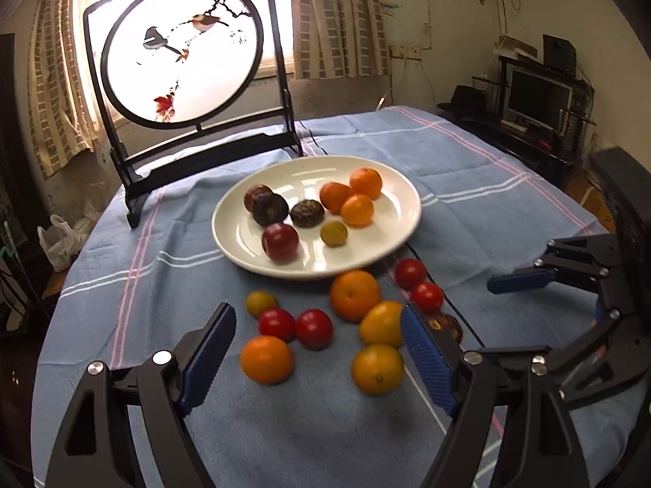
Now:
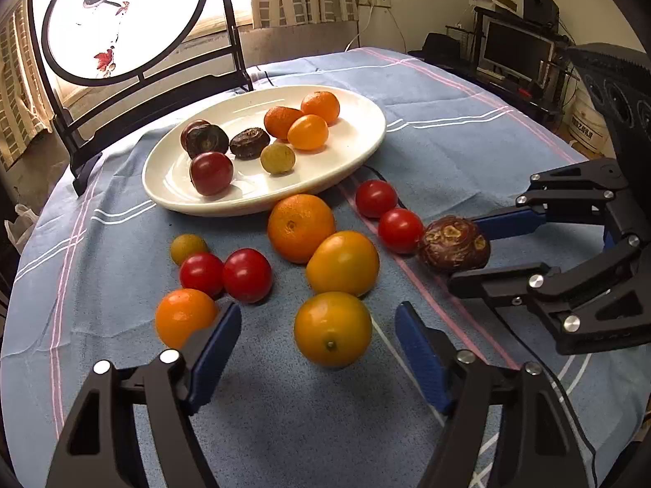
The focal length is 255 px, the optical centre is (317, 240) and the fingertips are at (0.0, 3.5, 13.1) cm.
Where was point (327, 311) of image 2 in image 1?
[376, 357]
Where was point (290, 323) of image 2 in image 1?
[345, 365]
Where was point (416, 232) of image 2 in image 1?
[438, 299]
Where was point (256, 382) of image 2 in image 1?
[317, 405]
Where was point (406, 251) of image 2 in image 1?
[429, 311]
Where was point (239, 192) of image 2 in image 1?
[302, 259]
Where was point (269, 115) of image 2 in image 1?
[325, 191]
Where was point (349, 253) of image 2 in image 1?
[391, 316]
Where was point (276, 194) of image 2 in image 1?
[338, 270]
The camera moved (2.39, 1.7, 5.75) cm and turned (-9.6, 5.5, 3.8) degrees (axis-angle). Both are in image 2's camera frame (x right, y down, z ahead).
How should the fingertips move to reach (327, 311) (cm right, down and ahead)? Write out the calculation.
Same point in image 1: (376, 357)
Lens distortion: too large to triangulate
Depth ≈ 10.6 cm
Right of the camera = (x − centre x) × depth / focal length = (327 − 317) × 10.6 / 255 = 0.4 cm
Down from the camera = (y − centre y) × depth / focal length = (311 − 240) × 10.6 / 255 = 3.0 cm
Offset = (right, down, depth) − fingertips = (0.4, 3.0, 10.6) − (0.0, 3.5, 13.1) = (0.4, -0.5, -2.5) cm
Would the fingertips close on that exact spot? maybe
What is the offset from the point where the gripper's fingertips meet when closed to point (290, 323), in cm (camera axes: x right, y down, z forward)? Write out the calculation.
Same point in image 1: (345, 365)
Lens distortion: too large to triangulate
Depth ≈ 14.0 cm
Right of the camera = (x − centre x) × depth / focal length = (290 − 317) × 14.0 / 255 = -1.5 cm
Down from the camera = (y − centre y) × depth / focal length = (323 − 240) × 14.0 / 255 = 4.6 cm
Offset = (right, down, depth) − fingertips = (-1.5, 4.6, 14.0) − (0.0, 3.5, 13.1) = (-1.5, 1.1, 0.9) cm
Would the fingertips close on that exact spot? maybe
